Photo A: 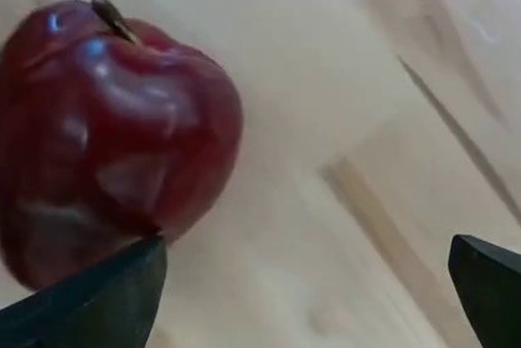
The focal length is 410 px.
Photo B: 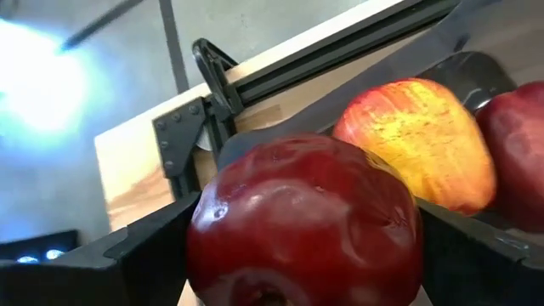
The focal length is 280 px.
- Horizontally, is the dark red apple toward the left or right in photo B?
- Right.
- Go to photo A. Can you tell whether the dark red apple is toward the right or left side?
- Left.
